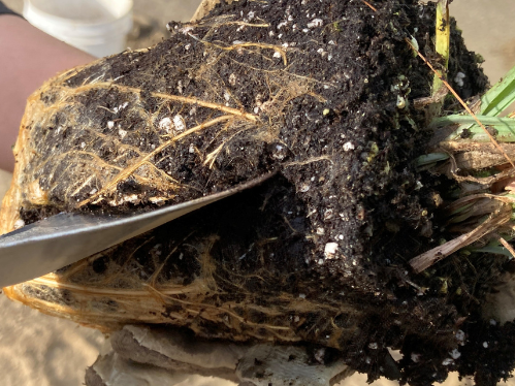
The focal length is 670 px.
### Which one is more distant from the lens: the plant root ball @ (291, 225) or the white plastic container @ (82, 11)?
The white plastic container is further.

